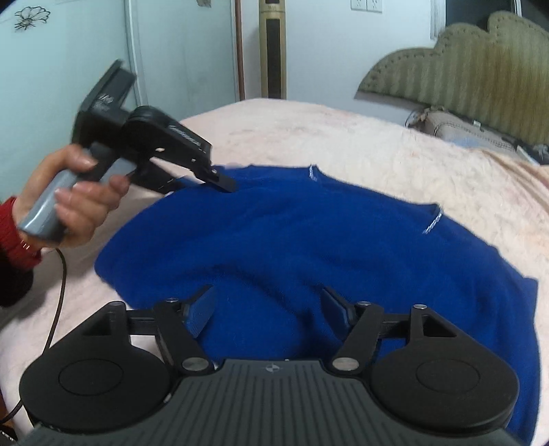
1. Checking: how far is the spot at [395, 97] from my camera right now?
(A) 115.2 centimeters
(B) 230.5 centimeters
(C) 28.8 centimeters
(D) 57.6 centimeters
(A) 115.2 centimeters
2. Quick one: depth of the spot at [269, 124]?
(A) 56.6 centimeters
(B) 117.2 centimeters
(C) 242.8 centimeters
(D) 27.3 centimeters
(A) 56.6 centimeters
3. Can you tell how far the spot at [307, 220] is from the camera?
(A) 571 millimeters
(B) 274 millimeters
(B) 274 millimeters
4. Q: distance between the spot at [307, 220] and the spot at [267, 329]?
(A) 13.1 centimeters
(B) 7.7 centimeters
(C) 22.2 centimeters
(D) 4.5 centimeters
(A) 13.1 centimeters
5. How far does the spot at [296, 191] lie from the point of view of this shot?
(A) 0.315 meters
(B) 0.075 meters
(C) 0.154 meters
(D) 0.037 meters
(A) 0.315 meters
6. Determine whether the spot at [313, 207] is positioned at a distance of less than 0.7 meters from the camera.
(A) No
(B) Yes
(B) Yes
